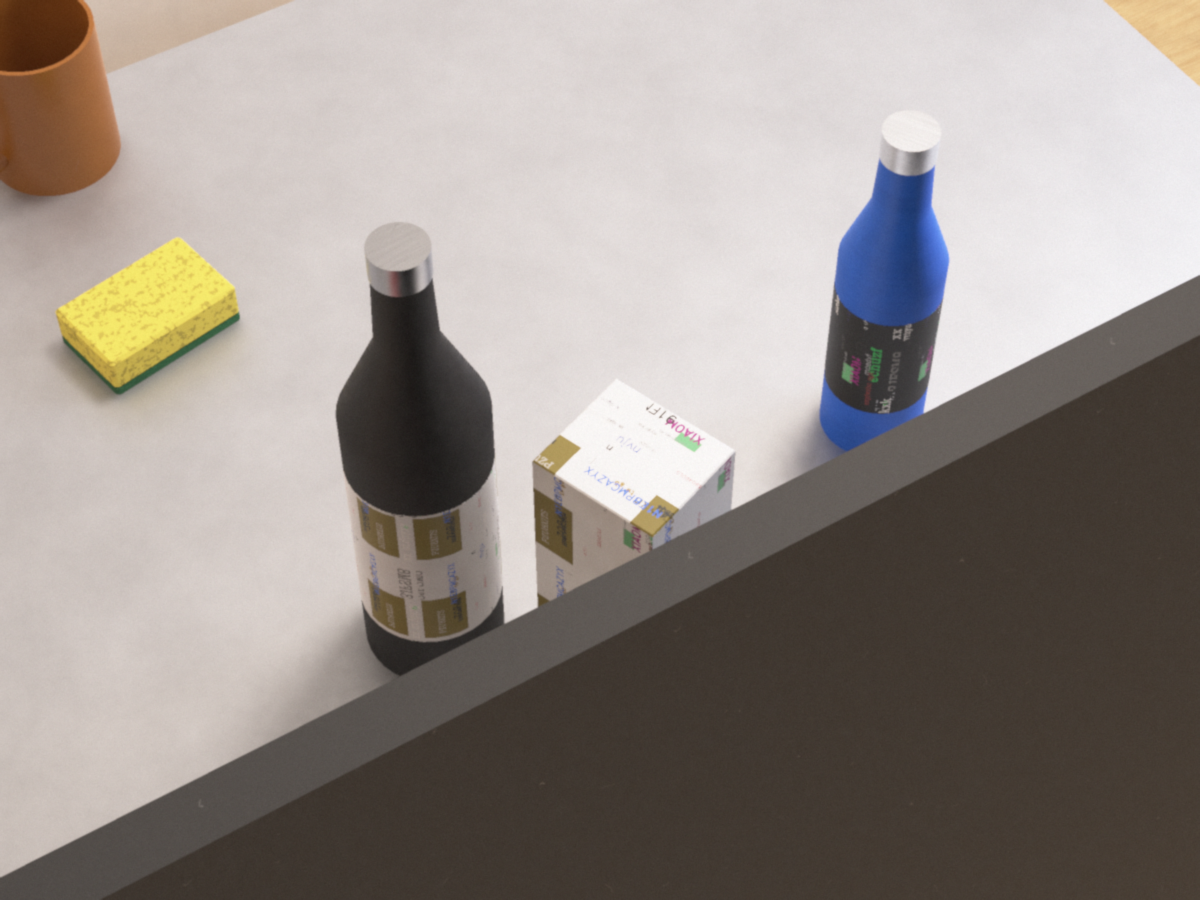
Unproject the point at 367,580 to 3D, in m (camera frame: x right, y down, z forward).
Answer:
(-0.120, 0.067, 1.211)

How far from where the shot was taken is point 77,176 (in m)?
1.480

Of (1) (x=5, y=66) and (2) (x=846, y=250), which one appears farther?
(1) (x=5, y=66)

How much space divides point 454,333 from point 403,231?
0.362m

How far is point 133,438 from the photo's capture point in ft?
4.478

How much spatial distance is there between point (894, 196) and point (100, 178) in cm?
55.0

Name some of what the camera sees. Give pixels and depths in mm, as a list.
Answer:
- bottle (418, 468): 1114 mm

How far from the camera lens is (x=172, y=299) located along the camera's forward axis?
4.569ft

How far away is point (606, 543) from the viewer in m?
1.134

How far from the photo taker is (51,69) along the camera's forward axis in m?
1.409

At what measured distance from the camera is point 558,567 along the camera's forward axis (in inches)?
46.55

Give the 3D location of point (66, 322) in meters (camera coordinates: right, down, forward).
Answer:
(-0.314, -0.075, 1.383)

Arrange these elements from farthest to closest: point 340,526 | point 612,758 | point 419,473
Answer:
point 340,526 > point 419,473 > point 612,758

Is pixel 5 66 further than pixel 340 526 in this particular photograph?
Yes

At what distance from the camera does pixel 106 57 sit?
181.3 centimetres

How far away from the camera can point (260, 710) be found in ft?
4.102

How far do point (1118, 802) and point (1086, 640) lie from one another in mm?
176

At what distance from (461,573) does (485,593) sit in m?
0.035
